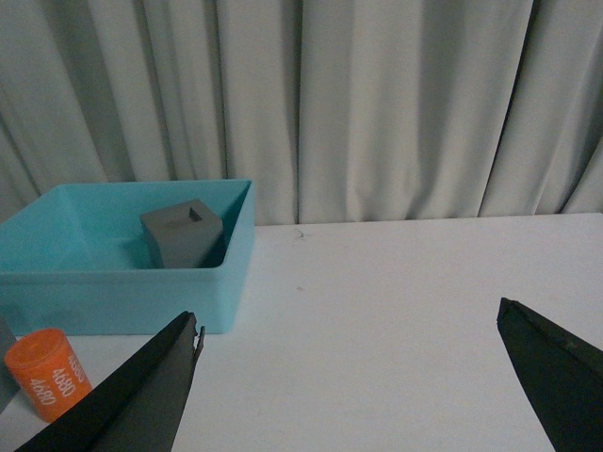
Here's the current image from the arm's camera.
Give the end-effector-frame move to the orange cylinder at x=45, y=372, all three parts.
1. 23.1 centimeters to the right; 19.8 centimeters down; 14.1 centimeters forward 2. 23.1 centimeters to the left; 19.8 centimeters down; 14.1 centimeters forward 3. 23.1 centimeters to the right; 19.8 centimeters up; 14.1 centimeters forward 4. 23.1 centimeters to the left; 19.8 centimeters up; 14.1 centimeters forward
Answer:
2
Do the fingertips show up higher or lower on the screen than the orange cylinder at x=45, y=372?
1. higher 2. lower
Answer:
1
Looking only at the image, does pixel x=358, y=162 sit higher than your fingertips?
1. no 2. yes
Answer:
2
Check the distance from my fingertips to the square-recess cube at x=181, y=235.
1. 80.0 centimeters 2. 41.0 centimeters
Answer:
2
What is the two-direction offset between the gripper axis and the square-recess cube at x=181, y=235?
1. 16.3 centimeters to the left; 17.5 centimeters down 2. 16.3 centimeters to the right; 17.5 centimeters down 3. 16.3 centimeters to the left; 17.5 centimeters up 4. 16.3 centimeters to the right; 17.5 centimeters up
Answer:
1
